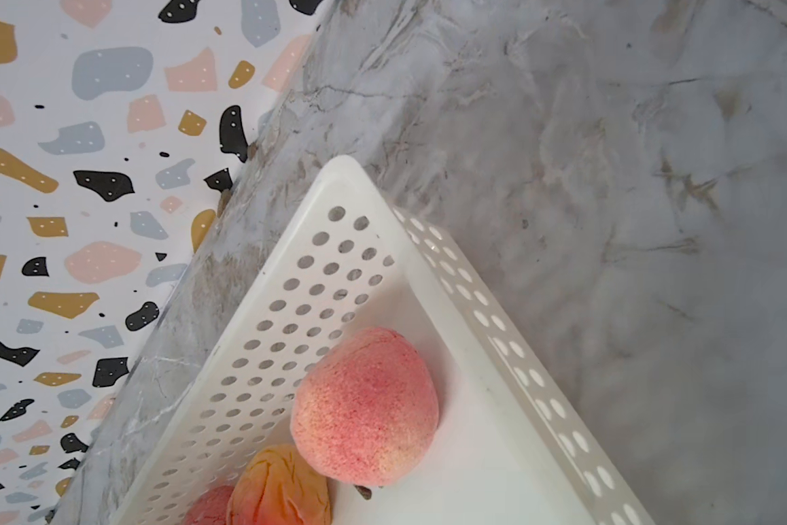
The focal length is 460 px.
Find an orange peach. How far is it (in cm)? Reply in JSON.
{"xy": [365, 415], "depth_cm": 20.3}
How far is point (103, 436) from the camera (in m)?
0.567
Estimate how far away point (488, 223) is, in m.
0.247
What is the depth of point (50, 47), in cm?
32.5
